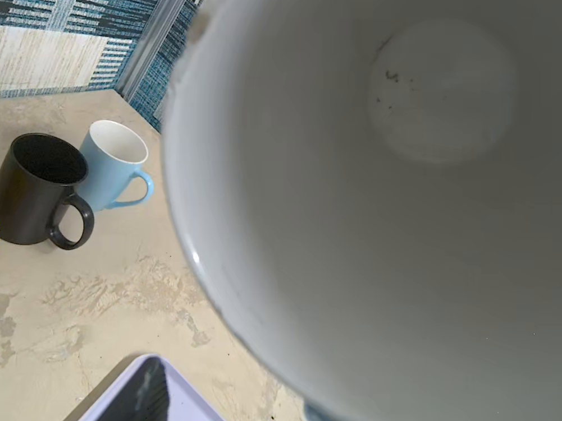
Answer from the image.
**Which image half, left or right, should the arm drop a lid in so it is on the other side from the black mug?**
right

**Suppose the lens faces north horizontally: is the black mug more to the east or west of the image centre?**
west

